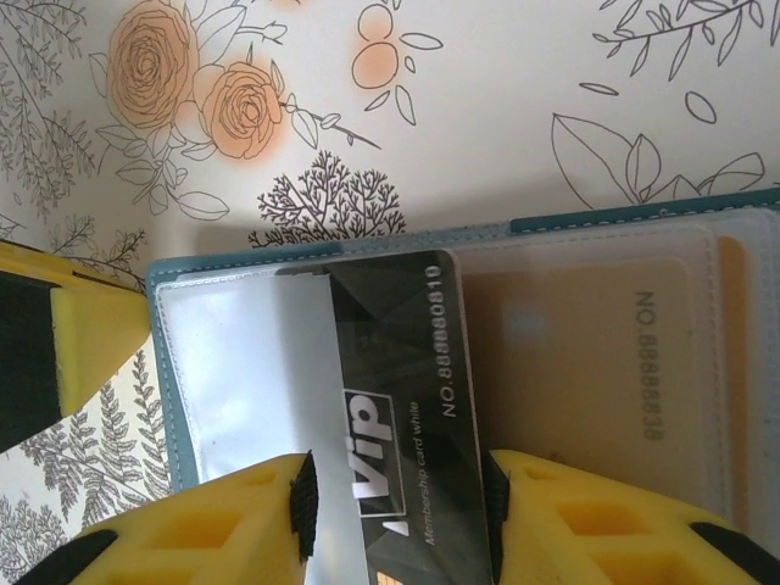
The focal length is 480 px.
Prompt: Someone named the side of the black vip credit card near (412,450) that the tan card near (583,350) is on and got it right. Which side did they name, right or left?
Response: Right.

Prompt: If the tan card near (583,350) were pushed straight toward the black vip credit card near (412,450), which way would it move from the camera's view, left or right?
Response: Left.

